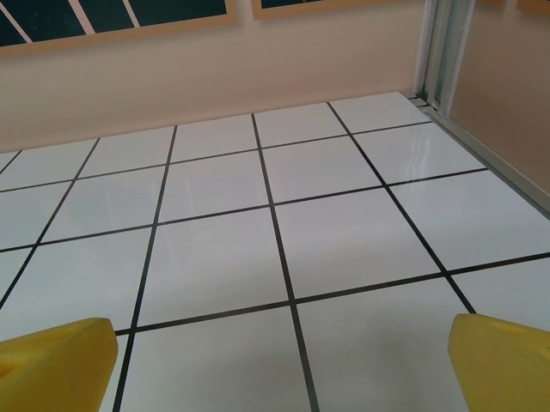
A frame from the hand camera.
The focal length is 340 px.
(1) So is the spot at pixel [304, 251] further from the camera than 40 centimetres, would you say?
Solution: No
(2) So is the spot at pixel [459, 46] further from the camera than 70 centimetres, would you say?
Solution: No
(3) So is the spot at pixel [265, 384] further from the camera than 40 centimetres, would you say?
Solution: No
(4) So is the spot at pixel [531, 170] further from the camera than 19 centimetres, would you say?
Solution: Yes
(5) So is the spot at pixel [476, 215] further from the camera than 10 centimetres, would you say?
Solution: Yes
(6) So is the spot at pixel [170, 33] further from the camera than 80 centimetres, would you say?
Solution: No
